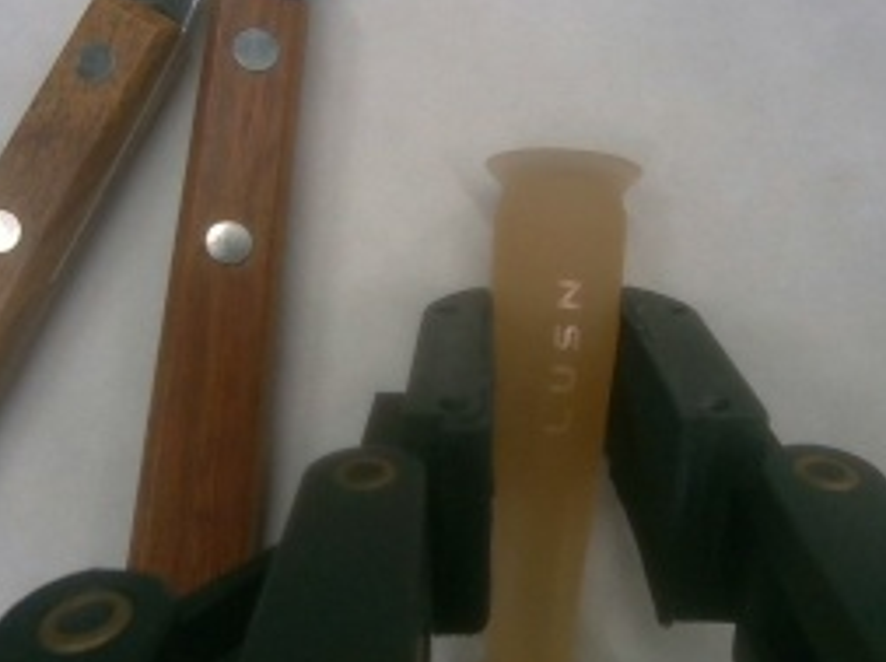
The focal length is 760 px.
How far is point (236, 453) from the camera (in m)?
0.101
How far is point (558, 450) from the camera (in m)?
0.083
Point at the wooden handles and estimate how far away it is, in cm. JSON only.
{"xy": [211, 267], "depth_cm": 10.2}
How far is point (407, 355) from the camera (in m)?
0.113
